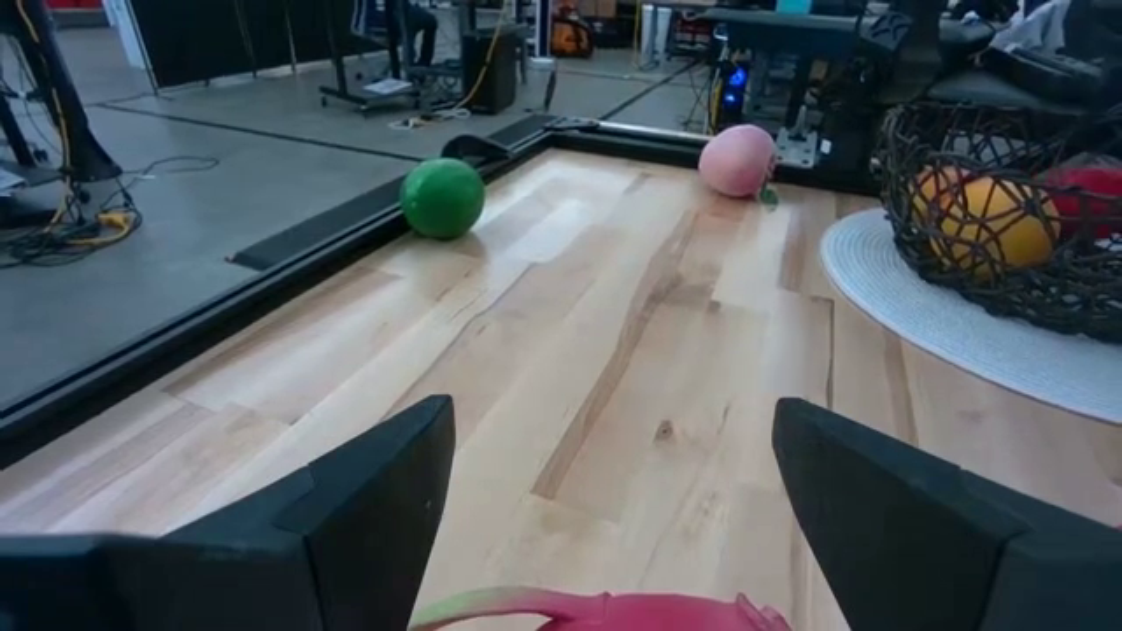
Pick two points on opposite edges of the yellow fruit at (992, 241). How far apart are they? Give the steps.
Real span ≈ 6.9 cm
Endpoints: (978, 277), (1014, 188)
Apparent span = sqrt((1014 - 978)^2 + (277 - 188)^2) = 96 px
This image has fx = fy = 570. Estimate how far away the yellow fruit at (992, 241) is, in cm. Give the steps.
Depth = focal length * real span / apparent span = 570 * 6.9 / 96 = 41.0 cm
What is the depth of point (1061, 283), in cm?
38.6
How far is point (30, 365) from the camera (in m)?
1.537
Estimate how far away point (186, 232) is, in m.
2.210
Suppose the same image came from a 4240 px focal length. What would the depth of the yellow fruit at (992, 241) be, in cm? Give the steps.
Depth = focal length * real span / apparent span = 4240 * 6.9 / 96 = 304.8 cm
